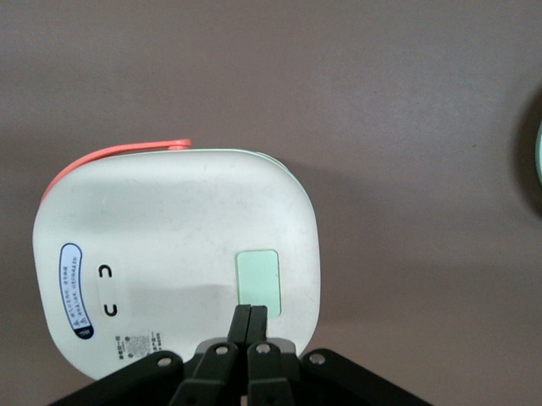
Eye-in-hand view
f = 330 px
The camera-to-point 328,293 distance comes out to 38.6cm.
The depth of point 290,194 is 19.5cm.
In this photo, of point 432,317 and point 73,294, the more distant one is point 432,317.
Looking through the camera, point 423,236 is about 37.2cm away.
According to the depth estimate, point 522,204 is 36.3cm from the camera.
